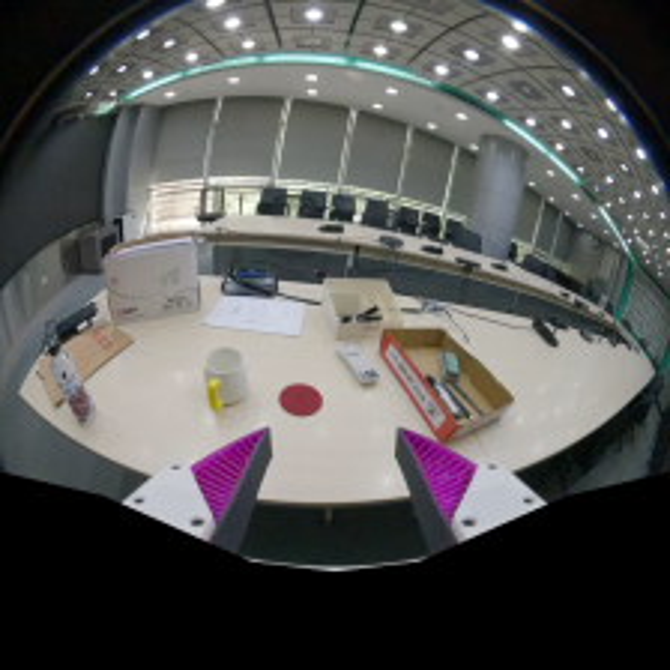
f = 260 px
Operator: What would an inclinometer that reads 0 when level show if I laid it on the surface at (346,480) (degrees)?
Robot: 0°
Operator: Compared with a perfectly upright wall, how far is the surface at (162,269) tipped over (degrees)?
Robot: 1°
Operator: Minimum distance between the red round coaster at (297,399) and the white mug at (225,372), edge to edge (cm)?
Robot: 6.6 cm
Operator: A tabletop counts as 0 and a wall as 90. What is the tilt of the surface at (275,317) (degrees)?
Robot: 1°
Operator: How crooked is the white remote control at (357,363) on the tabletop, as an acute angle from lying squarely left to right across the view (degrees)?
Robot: 68°
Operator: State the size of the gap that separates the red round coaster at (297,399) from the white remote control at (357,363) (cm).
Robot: 9.7 cm
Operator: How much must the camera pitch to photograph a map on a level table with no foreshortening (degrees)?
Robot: 58°
